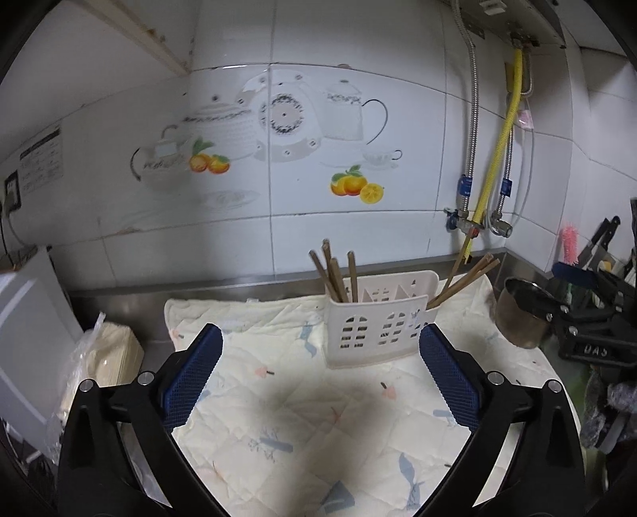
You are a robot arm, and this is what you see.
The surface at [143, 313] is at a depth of 37.1 cm.
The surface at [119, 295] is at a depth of 34.4 cm.
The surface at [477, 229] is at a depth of 42.5 cm.
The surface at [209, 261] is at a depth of 39.7 cm.
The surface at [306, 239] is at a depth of 42.7 cm.
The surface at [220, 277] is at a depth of 41.5 cm.
